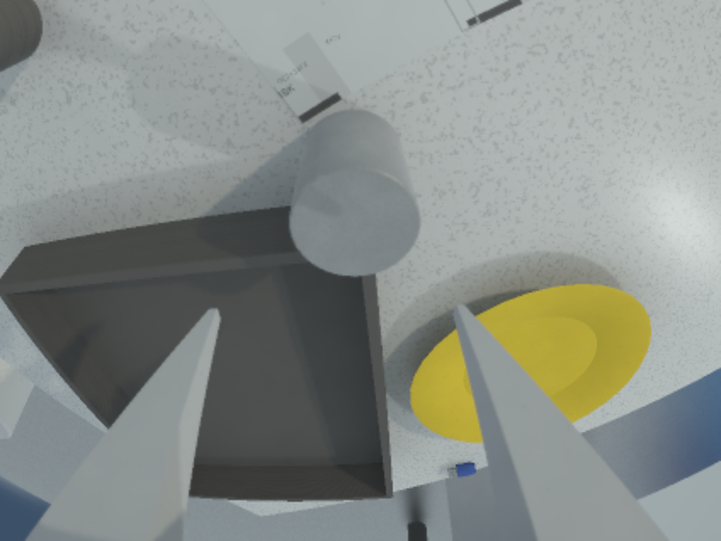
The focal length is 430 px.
Tell me if the tray at <266, 356> is beyond 400 millimetres from the camera.
Options: Yes | No
No
Tell me if the spot at <437, 257> is beyond 400 millimetres from the camera.
Options: No | Yes
No
Tell me if the cylinder at <354, 196> is beyond 300 millimetres from the camera.
Options: No | Yes
No
Tell me if the plug at <463, 470> is beyond 210 millimetres from the camera.
Options: Yes | No
Yes
Tell me if the spot at <327, 222> is beyond 300 millimetres from the camera.
Options: No | Yes
No
Tell me if the plate at <551, 346> is beyond 500 millimetres from the camera.
Options: Yes | No
No
How far would I have to move to get from the cylinder at <354, 196> to the plug at <463, 470> in a straight line?
Options: 340 millimetres | 165 millimetres | 80 millimetres
340 millimetres
What's the depth of the spot at <516, 334> in this frame?
Options: 878 millimetres | 260 millimetres | 478 millimetres
260 millimetres
